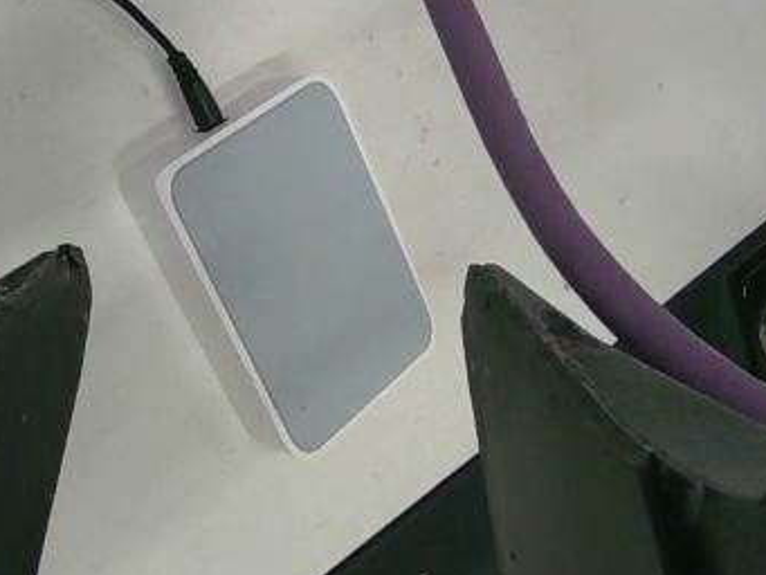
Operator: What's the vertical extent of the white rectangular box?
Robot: It's 0.8 inches tall.
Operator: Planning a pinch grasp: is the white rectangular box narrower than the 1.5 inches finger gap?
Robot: No
